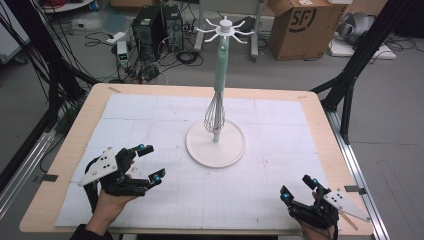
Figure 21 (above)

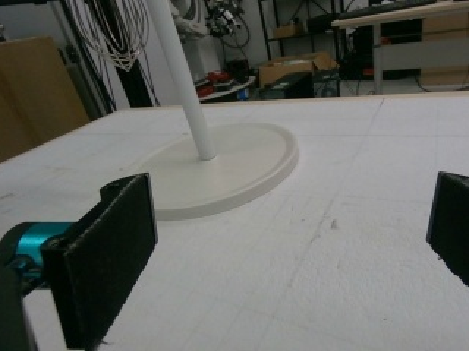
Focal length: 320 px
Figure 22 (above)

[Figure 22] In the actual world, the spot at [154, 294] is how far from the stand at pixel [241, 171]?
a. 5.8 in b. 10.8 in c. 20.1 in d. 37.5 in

a

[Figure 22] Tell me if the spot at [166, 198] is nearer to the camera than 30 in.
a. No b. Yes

b

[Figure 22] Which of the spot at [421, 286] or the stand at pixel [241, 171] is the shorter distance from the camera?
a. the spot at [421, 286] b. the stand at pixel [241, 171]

a

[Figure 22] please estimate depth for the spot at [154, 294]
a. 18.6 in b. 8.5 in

b

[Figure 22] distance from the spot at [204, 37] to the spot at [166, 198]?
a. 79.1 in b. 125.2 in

b

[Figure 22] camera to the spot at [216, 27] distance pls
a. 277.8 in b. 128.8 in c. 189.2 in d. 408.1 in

b

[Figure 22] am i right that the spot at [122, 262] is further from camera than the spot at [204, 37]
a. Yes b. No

b

